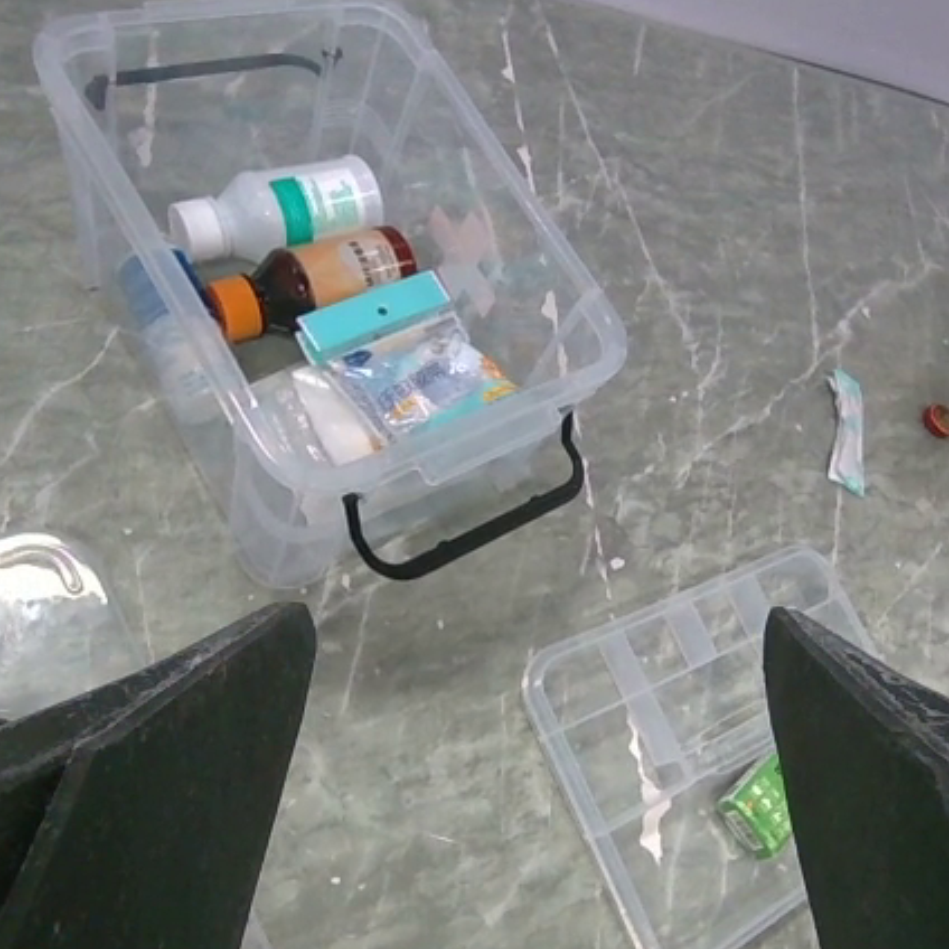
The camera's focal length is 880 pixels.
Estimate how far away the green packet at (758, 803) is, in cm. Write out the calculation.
Physical size ≈ 3.9 cm
Edge pixels: (742, 775), (783, 847)
Size in the image = sqrt((783 - 742)^2 + (847 - 775)^2) = 83 px
Depth = focal length * physical size / size in the image = 880 * 3.9 / 83 = 41.3 cm
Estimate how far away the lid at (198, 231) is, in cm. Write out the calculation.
Physical size ≈ 2.8 cm
Edge pixels: (191, 199), (206, 260)
Size in the image = sqrt((206 - 191)^2 + (260 - 199)^2) = 63 px
Depth = focal length * physical size / size in the image = 880 * 2.8 / 63 = 39.1 cm
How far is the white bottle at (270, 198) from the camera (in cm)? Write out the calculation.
Physical size ≈ 3.7 cm
Edge pixels: (262, 171), (284, 244)
Size in the image = sqrt((284 - 262)^2 + (244 - 171)^2) = 76 px
Depth = focal length * physical size / size in the image = 880 * 3.7 / 76 = 42.8 cm
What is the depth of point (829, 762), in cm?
11.2
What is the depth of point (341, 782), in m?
0.374
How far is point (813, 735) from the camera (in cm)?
12.0
